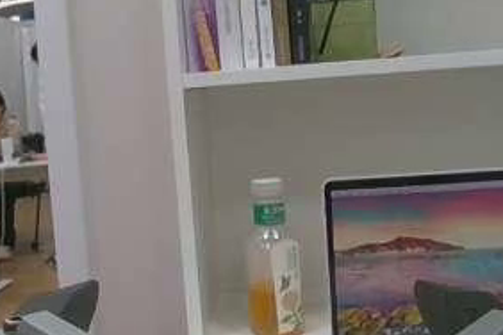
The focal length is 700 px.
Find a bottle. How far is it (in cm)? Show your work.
Pixel: (273, 253)
Edge pixels: (246, 260), (298, 259)
Apparent size = sqrt((298 - 246)^2 + (260 - 259)^2) = 52 px
Real size: about 6.6 cm
Distance from the camera = focal length * real size / apparent size = 700 * 6.6 / 52 = 88.8 cm
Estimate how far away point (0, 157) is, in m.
4.944
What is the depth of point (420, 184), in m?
0.762
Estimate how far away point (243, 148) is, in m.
1.111
